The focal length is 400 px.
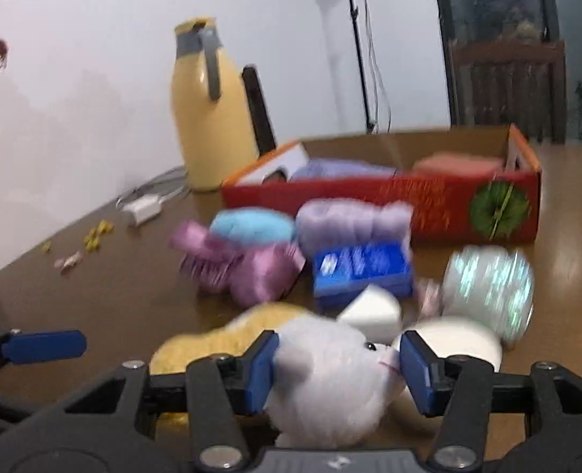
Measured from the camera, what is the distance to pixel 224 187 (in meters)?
0.42

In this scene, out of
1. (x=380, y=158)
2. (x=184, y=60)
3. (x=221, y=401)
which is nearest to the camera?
(x=221, y=401)

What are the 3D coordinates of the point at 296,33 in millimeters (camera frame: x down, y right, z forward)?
(-923, 5, 1655)

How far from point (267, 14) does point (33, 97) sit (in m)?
1.07

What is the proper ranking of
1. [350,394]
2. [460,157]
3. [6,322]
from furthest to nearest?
1. [460,157]
2. [6,322]
3. [350,394]

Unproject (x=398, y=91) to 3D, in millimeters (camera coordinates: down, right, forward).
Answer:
(-751, 537, 1897)

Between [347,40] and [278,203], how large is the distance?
177.9 centimetres

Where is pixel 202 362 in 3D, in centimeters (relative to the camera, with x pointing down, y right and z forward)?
(3.1, -2.3, 9.5)

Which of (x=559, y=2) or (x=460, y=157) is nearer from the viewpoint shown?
(x=460, y=157)

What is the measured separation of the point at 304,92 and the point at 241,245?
1555 millimetres

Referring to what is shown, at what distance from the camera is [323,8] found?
1.83 meters

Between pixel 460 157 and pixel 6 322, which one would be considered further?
pixel 460 157

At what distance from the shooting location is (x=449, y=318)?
0.747ft

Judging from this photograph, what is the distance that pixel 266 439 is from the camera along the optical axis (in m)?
0.18

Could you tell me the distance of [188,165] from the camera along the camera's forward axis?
0.72 m

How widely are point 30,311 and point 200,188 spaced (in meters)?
0.39

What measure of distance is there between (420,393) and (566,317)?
0.672 ft

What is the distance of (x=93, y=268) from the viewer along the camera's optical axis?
1.616ft

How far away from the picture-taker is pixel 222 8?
1.17 meters

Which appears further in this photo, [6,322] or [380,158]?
[380,158]

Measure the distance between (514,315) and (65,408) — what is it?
0.23 meters

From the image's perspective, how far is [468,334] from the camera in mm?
196

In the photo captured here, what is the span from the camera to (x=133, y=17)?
33.31 inches
